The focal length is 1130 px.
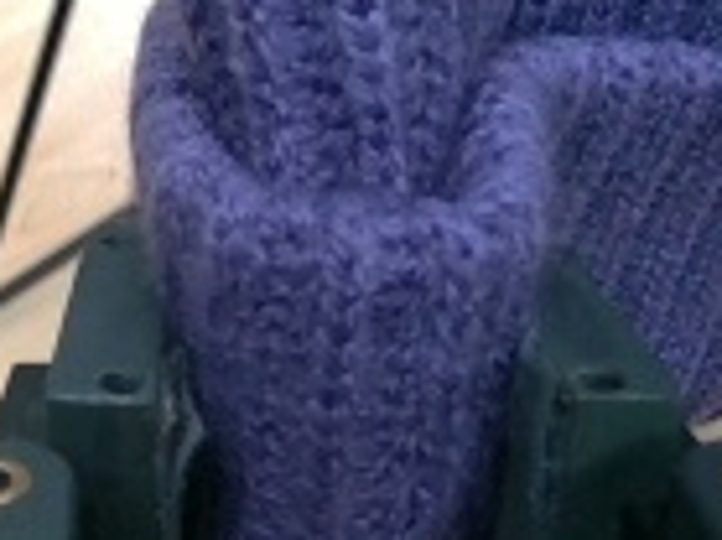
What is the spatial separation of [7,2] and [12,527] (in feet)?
1.027

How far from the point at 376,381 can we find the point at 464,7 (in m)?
0.025

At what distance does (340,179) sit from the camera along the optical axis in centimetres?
7.5

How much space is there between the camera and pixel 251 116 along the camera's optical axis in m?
0.073

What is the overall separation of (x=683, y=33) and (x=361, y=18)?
3.4 cm

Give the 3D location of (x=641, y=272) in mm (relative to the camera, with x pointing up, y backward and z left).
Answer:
(0, -105, -24)

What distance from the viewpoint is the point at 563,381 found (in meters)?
0.077

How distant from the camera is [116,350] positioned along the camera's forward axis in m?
0.080

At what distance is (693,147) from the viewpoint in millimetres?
94

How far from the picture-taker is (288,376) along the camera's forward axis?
7.6cm

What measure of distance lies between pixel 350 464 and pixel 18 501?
2.4 centimetres

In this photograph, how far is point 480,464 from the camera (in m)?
0.084

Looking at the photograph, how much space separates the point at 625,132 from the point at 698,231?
14 mm

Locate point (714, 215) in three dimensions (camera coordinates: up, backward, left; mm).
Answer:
(5, -100, -29)

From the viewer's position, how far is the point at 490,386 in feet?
0.266

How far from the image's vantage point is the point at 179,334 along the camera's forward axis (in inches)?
3.23

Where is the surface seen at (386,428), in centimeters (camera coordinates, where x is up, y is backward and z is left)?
(-1.1, -7.8, -0.1)
